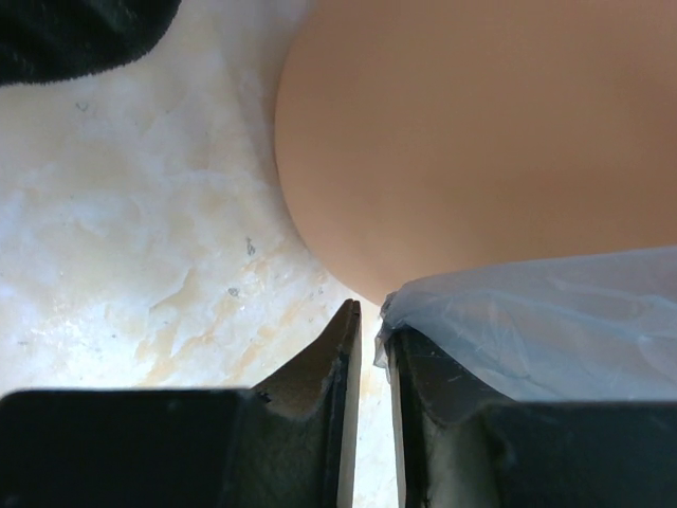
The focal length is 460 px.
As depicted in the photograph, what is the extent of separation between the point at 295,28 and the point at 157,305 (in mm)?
155

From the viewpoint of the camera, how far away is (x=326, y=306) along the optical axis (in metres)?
0.29

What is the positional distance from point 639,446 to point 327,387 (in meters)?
0.06

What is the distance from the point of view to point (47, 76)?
173mm

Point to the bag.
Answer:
(607,319)

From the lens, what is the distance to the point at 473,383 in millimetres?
82

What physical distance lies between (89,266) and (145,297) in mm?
28

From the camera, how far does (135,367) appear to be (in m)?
0.23

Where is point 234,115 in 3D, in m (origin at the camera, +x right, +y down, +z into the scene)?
(-0.050, -0.067, 0.228)

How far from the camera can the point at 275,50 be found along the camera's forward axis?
23.2 cm

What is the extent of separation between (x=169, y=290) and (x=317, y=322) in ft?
0.31

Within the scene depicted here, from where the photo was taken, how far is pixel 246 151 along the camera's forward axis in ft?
0.77

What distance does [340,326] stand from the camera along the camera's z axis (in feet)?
0.39

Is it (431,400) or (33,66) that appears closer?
(431,400)

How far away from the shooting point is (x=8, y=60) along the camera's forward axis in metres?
0.16

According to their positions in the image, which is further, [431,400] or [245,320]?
[245,320]

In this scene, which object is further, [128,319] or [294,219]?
[294,219]

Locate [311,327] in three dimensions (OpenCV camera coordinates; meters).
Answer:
(-0.016, 0.046, 0.286)

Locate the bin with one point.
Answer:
(553, 127)
